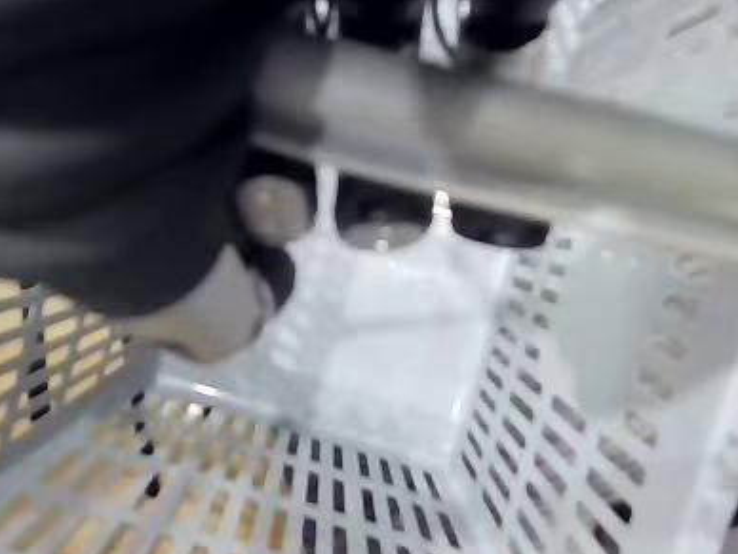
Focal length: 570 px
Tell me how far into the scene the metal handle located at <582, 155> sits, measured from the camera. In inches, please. It's about 3 inches away.
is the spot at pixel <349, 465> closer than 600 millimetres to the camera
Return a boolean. True
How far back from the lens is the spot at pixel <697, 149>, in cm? The camera is 8 centimetres from the spot at pixel <697, 149>.
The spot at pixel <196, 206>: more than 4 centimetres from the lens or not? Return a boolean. True
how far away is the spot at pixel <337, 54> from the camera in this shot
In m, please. It's 0.07 metres away.
